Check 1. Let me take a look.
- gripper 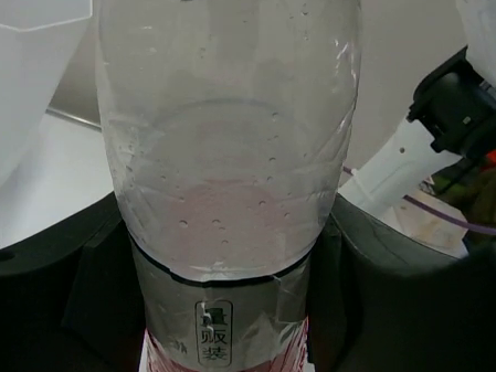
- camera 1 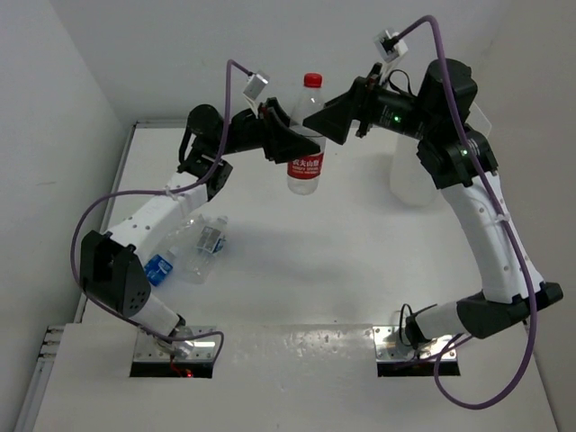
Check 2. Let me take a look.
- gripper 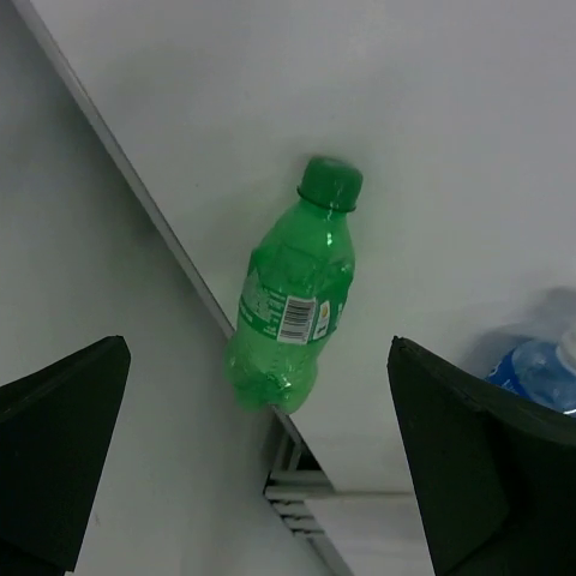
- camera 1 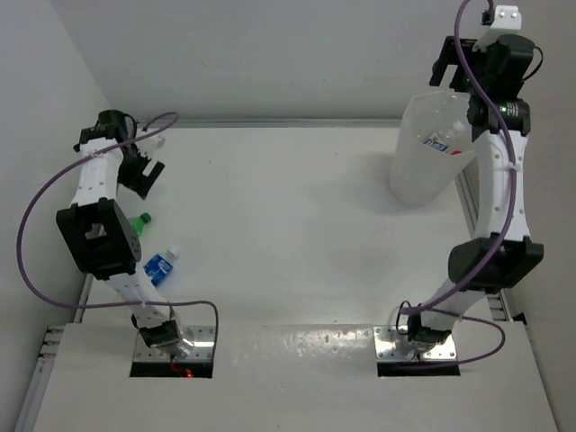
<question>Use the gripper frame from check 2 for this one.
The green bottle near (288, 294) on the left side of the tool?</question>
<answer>no</answer>
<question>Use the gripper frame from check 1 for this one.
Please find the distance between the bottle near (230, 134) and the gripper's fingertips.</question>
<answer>7.4 cm</answer>
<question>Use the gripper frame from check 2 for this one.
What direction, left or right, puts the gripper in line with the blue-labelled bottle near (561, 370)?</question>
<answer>right</answer>
